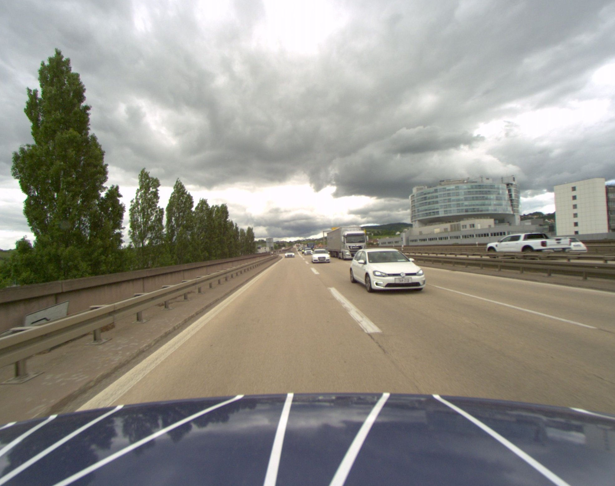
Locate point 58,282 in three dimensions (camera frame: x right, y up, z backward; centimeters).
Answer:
(-1598, -255, -1712)

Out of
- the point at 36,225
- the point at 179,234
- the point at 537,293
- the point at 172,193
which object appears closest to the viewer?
the point at 537,293

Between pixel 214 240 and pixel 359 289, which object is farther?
pixel 214 240

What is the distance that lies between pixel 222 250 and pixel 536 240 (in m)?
50.9

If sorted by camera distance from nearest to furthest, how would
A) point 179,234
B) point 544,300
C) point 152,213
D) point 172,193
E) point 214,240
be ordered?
point 544,300 < point 152,213 < point 179,234 < point 172,193 < point 214,240

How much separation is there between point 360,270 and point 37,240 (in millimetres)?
23219

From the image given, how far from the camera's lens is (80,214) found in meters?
17.9

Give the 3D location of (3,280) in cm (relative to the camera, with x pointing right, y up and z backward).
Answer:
(-7227, -891, -6281)

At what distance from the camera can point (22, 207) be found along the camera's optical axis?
1787 cm

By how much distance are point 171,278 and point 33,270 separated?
48.4 ft

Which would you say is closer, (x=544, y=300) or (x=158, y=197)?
(x=544, y=300)

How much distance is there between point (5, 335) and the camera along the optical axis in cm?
392

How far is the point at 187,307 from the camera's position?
26.4 ft

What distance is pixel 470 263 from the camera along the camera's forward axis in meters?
16.0

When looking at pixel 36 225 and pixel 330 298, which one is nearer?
pixel 330 298

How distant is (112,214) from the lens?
2002 cm

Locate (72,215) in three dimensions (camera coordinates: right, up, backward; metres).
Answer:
(-15.07, 1.75, -17.32)

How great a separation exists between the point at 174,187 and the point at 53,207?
23.0 meters

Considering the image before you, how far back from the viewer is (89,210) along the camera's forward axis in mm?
18836

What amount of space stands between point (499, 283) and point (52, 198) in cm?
2519

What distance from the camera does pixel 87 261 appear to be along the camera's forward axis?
1817cm

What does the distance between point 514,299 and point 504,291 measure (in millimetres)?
1401

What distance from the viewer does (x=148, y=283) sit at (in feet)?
26.6
